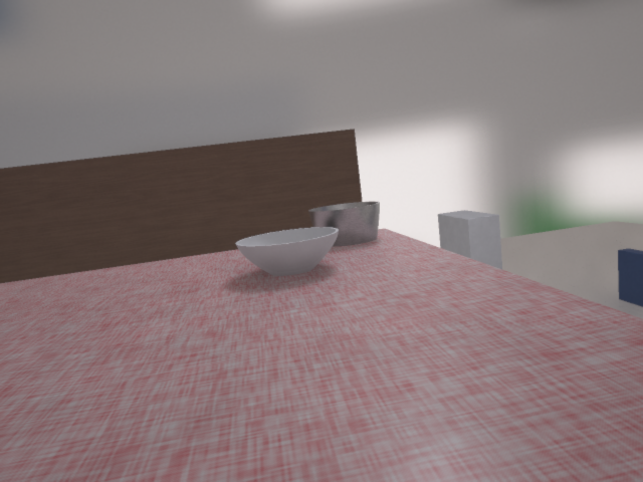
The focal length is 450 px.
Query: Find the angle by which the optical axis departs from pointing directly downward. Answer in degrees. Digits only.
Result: 81
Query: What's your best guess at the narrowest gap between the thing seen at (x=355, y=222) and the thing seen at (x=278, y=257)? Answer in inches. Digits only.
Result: 3.5
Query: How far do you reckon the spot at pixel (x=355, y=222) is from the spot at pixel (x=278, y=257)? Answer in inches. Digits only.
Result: 9.4
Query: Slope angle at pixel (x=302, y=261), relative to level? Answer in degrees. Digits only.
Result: 46
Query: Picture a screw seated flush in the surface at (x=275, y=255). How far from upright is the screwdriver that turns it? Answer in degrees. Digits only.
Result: 56
